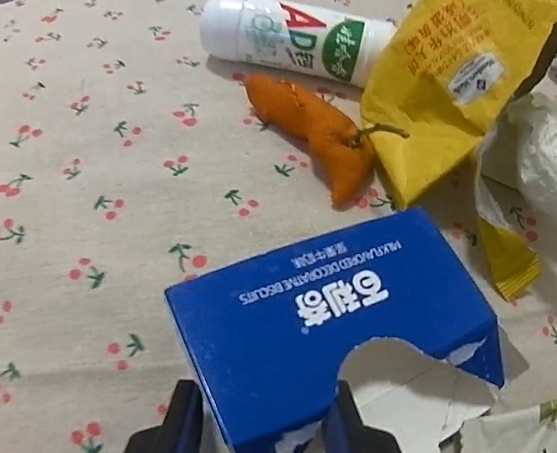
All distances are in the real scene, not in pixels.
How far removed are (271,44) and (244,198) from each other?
0.08 meters

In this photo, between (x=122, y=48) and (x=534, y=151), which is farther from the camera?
(x=122, y=48)

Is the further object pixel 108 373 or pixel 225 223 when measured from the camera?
pixel 225 223

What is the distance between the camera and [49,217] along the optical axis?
0.16m

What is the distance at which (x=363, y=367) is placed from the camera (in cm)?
11.5

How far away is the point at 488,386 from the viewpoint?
0.416ft

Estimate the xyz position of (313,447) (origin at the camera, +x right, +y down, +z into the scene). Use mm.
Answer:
(10, 58, 108)

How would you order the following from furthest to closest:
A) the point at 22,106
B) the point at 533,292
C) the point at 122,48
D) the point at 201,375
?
the point at 122,48, the point at 22,106, the point at 533,292, the point at 201,375

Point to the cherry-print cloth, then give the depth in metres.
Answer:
(12,205), 0.165 metres

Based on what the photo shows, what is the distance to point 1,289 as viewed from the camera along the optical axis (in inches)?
5.68

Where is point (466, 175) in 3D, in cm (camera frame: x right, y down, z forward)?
(8.8, -2.6, 19.7)

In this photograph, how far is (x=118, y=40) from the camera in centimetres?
23.5

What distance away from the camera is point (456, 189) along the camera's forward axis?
0.626 feet

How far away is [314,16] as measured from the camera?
0.654 feet

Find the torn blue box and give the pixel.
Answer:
[328, 336]

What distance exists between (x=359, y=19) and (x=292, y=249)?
134 mm

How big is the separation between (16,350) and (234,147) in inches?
4.75

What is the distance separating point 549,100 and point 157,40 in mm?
204

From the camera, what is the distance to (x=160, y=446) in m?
0.08
